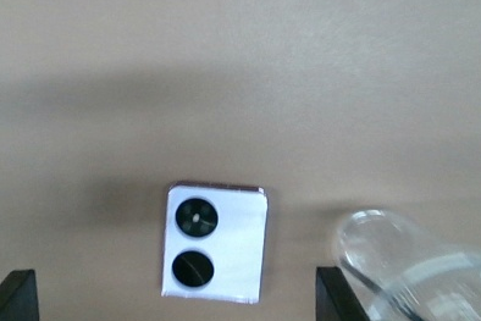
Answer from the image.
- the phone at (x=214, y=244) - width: 75 mm
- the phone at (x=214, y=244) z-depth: 356 mm
